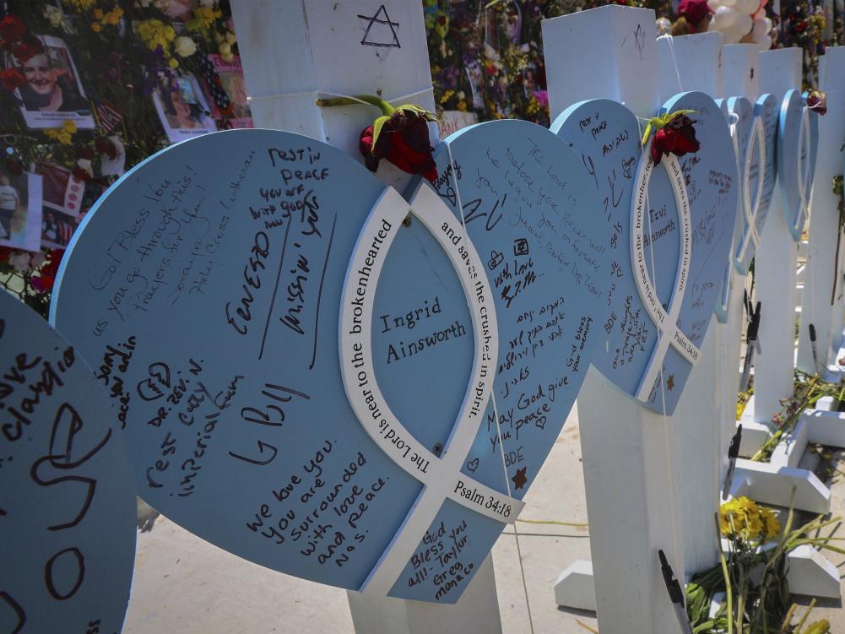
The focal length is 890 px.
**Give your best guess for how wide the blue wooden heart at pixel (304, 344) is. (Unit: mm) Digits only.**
361

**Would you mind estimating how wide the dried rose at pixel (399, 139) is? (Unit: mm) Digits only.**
56

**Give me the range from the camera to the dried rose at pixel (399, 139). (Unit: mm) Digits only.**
616

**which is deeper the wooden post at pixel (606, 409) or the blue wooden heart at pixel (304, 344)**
wooden post

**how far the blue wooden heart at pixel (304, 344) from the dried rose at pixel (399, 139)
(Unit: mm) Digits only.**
155

